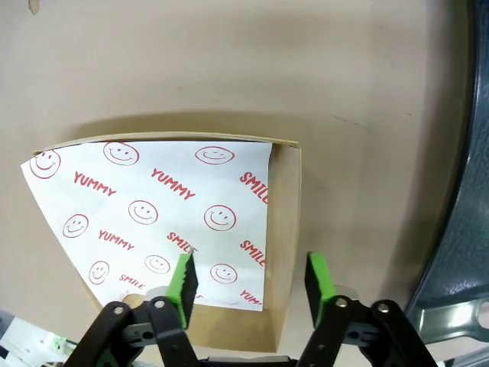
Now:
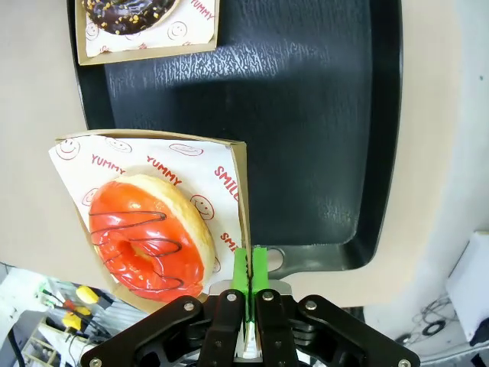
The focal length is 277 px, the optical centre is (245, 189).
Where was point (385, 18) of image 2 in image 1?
out of view
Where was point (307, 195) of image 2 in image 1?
out of view
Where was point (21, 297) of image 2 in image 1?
[37, 350]
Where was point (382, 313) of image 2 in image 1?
hidden
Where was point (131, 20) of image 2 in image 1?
out of view
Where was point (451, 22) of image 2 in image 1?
out of view
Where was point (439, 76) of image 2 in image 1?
out of view
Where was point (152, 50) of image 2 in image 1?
out of view
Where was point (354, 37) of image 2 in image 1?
out of view
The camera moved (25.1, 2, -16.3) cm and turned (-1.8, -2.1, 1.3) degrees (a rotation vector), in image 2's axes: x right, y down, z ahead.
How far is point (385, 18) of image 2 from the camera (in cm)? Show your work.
Same point in image 1: out of view, so can't triangulate
Depth: about 17.4 cm
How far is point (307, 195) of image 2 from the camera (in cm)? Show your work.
Same point in image 1: out of view, so can't triangulate
Depth: about 27.7 cm
